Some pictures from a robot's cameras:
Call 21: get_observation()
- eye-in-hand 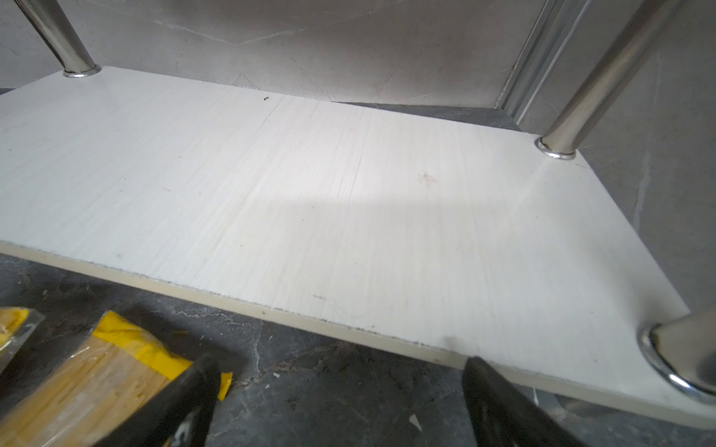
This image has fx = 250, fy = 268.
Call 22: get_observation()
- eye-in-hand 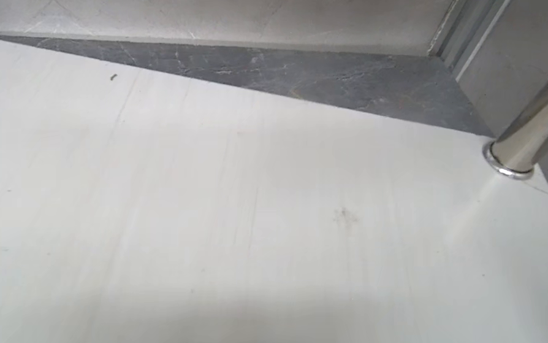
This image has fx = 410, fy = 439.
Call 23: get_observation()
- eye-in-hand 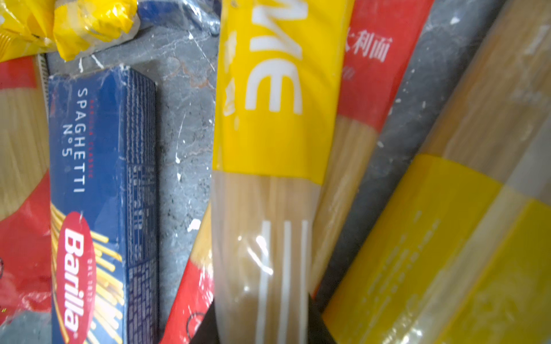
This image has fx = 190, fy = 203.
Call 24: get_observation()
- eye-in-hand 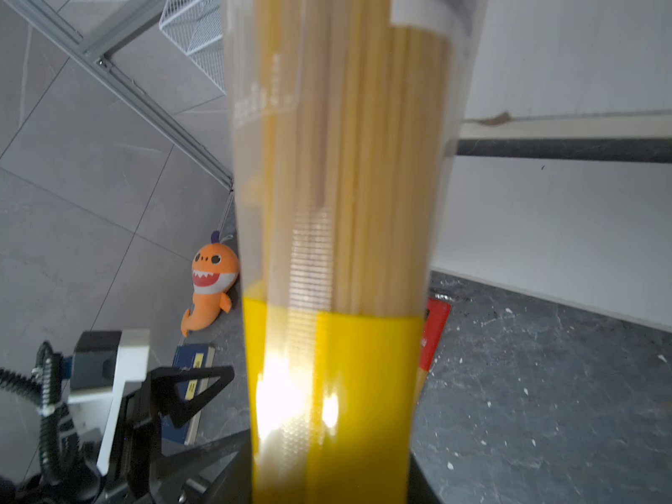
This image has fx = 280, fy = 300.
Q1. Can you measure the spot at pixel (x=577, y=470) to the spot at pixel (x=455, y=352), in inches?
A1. 6.9 in.

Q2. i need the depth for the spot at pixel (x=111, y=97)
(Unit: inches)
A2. 25.5 in.

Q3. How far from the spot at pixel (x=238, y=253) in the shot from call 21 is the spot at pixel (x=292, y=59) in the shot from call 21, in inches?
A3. 13.7 in.

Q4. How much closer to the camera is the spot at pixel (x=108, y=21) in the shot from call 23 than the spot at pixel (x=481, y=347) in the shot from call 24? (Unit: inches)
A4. 11.7 in.

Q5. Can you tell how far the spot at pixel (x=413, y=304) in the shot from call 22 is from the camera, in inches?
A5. 8.1 in.

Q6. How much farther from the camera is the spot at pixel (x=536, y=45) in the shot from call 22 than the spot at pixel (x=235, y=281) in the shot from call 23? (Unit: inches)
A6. 15.0 in.

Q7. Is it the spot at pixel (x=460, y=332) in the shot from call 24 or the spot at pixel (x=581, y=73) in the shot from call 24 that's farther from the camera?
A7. The spot at pixel (x=460, y=332) in the shot from call 24.

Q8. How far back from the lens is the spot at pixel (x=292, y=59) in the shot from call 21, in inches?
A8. 14.8 in.

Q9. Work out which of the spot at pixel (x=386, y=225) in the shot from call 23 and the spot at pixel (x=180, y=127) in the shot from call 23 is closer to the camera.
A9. The spot at pixel (x=386, y=225) in the shot from call 23.

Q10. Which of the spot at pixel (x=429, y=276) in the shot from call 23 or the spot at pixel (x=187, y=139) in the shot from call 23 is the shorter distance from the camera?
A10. The spot at pixel (x=429, y=276) in the shot from call 23.

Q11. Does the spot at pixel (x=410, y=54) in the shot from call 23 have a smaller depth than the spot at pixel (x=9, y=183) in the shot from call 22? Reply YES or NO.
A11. YES.

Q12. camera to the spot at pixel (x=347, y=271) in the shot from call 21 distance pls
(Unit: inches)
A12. 5.1 in.

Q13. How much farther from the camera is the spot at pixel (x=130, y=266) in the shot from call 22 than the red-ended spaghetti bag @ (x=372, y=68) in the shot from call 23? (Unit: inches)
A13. 3.3 in.

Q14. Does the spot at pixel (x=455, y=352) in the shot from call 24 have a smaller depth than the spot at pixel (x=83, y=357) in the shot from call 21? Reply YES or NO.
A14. NO.

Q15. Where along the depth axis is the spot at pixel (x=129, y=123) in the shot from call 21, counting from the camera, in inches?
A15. 8.1 in.

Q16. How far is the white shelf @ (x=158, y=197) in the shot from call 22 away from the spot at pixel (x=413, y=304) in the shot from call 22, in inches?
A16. 5.3 in.

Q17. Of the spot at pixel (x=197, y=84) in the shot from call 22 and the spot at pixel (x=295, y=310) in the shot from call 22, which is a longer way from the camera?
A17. The spot at pixel (x=197, y=84) in the shot from call 22.

